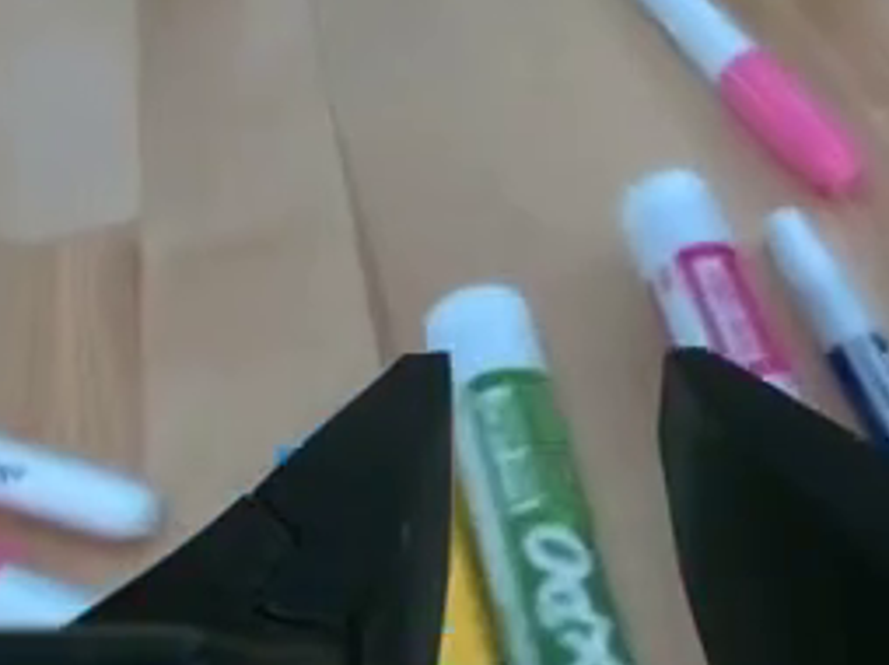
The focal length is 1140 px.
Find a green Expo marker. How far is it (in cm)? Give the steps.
Pixel: (540, 568)
Edge pixels: (487, 585), (597, 551)
Apparent size = sqrt((597 - 487)**2 + (585 - 551)**2) = 115 px
Real size ~ 1.6 cm
Depth = focal length * real size / apparent size = 1140 * 1.6 / 115 = 15.9 cm
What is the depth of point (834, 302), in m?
0.19
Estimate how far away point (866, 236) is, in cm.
21.2
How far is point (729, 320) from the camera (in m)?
0.18
